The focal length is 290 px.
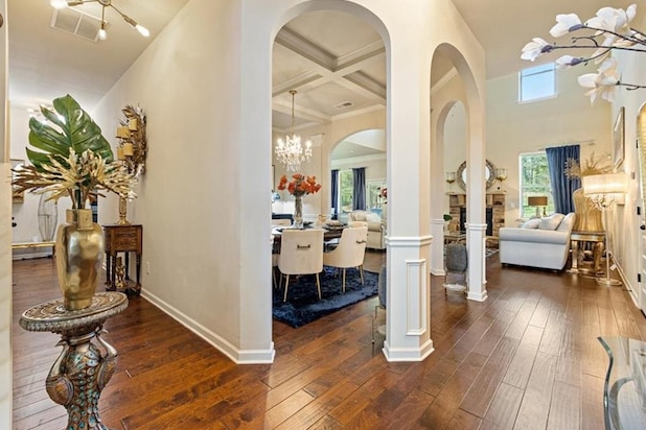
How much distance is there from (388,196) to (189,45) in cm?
248

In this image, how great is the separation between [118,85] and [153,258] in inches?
121

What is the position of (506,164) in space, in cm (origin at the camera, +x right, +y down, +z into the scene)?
(521, -144, 837)

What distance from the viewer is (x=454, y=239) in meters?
7.11

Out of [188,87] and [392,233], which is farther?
[188,87]

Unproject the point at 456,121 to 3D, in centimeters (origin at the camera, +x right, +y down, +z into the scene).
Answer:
(420, -296, 928)

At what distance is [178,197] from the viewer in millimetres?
3053

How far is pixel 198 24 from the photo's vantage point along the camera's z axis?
2.78 metres

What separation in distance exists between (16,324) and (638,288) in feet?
22.0

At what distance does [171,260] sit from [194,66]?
1988 millimetres

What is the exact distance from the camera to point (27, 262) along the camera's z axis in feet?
18.7

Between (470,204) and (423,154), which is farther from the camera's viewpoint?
(470,204)

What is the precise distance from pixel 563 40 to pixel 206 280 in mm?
5093

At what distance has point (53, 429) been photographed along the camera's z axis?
156 cm

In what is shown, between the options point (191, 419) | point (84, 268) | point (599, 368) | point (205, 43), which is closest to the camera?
point (84, 268)

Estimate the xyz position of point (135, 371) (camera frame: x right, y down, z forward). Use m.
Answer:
(-1.32, 1.10, 2.08)

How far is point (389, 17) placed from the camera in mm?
2291

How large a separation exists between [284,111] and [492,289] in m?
5.18

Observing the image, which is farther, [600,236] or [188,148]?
[600,236]

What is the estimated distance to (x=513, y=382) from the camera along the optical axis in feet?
6.44

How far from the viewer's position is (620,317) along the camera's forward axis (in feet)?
9.97

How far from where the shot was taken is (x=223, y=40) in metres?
2.42

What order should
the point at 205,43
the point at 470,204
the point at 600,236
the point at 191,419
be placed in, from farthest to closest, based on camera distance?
the point at 600,236 > the point at 470,204 > the point at 205,43 > the point at 191,419
